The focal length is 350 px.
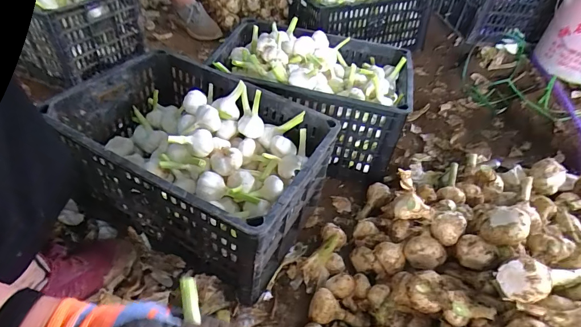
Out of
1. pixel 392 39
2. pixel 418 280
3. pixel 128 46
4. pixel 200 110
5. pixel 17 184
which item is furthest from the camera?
pixel 392 39

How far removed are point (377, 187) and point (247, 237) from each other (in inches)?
15.94

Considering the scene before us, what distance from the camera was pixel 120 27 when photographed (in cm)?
100.6

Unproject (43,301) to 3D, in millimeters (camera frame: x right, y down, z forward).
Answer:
(-223, 125, 316)

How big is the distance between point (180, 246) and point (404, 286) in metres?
0.387

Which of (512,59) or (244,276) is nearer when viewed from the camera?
(244,276)

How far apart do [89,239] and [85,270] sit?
0.107 metres

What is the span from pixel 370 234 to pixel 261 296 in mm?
236

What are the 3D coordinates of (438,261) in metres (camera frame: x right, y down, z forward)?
(0.251, 0.166, 0.593)

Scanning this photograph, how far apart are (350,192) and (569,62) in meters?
0.714

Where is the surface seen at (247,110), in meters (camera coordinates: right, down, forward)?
(-0.084, -0.103, 0.681)

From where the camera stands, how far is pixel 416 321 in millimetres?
594

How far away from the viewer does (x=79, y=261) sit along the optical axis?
556 millimetres

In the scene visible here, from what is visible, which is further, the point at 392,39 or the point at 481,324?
the point at 392,39

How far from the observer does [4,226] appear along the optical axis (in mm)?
412

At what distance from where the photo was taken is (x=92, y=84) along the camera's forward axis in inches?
24.87

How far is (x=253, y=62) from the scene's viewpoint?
0.754 metres

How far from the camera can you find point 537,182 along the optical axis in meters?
0.744

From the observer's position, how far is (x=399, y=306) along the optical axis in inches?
22.72

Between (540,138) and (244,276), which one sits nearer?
(244,276)

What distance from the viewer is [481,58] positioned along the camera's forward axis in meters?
1.136

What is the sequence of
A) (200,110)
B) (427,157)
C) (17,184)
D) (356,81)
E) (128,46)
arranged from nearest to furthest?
(17,184) < (200,110) < (356,81) < (427,157) < (128,46)

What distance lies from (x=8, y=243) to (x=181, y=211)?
0.207 m
